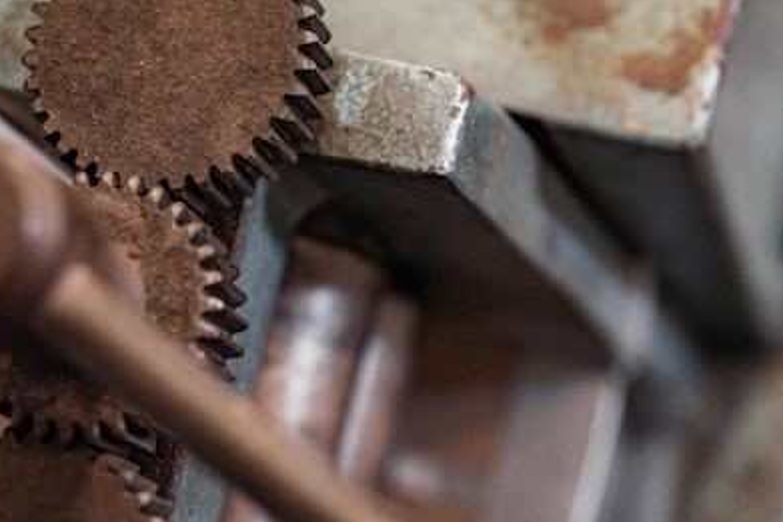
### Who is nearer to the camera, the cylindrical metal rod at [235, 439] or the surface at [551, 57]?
The cylindrical metal rod at [235, 439]

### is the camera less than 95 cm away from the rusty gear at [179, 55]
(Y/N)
Y

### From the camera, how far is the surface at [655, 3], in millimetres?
488 mm

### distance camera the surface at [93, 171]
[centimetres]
45.4 cm

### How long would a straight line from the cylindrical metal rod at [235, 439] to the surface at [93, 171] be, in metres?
0.095 m

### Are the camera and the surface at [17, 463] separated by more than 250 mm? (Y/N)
Y

